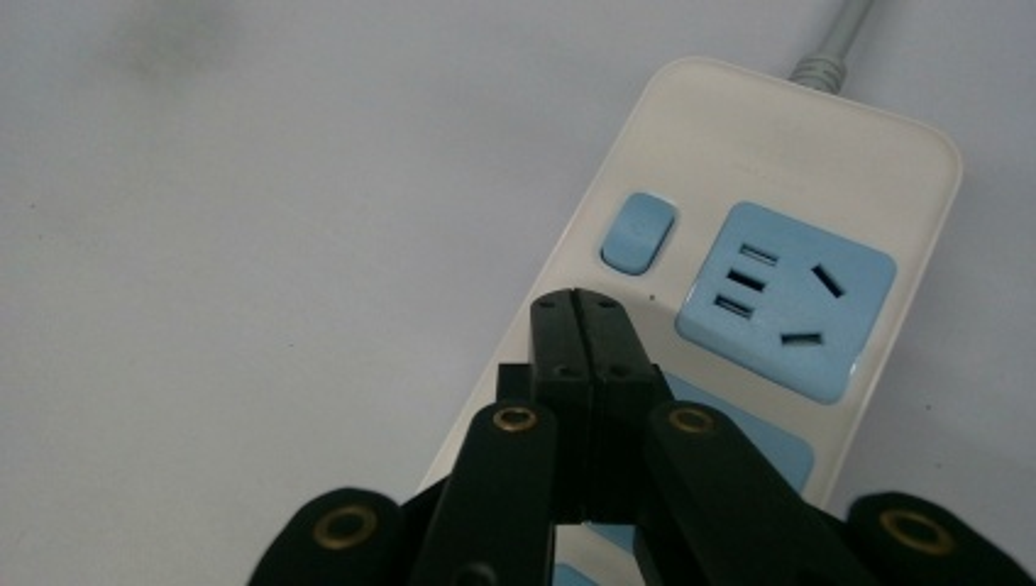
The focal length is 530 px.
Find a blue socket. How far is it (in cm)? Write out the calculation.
Position in the image: (787, 299)
Edge pixels: (753, 370), (818, 227)
Size in pixels = sqrt((818 - 753)^2 + (370 - 227)^2) = 157 px
True size ≈ 3.3 cm
Distance = focal length * true size / size in pixels = 530 * 3.3 / 157 = 11.1 cm
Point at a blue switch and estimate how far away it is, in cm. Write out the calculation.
Position in the image: (636, 228)
Edge pixels: (618, 270), (654, 198)
Size in pixels = sqrt((654 - 618)^2 + (270 - 198)^2) = 80 px
True size ≈ 1.8 cm
Distance = focal length * true size / size in pixels = 530 * 1.8 / 80 = 11.9 cm
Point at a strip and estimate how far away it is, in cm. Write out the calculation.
Position in the image: (783, 194)
Edge pixels: (551, 253), (872, 389)
Size in pixels = sqrt((872 - 551)^2 + (389 - 253)^2) = 349 px
True size ≈ 6.9 cm
Distance = focal length * true size / size in pixels = 530 * 6.9 / 349 = 10.5 cm
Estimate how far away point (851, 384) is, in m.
0.10
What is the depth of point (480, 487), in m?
0.06
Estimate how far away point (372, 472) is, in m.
0.14
